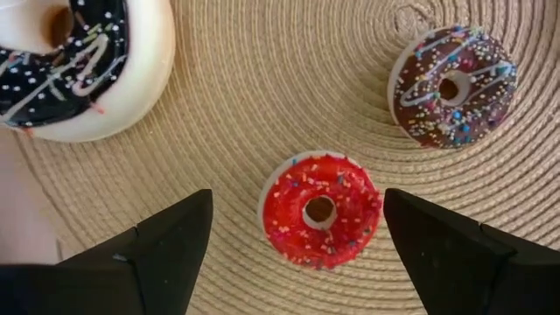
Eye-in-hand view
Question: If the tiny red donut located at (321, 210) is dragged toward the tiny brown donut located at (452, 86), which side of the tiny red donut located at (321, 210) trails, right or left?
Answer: left

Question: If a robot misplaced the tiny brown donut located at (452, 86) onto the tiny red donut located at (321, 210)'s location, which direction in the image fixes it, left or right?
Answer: right

